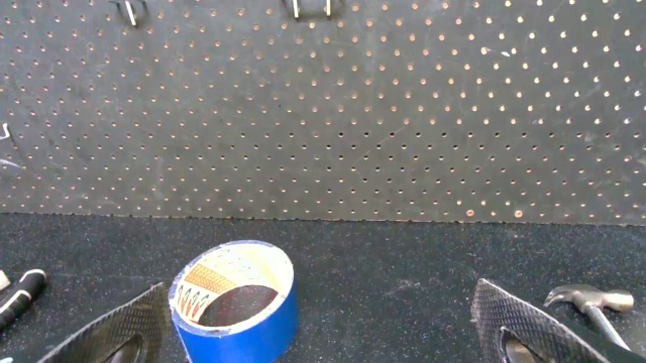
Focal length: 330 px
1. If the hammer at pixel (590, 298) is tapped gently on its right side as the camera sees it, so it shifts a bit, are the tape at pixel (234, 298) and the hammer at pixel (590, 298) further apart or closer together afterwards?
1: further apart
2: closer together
2: closer together
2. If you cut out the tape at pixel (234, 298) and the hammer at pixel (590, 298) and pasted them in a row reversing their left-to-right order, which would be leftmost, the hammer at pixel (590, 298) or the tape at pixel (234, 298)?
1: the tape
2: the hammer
2: the hammer
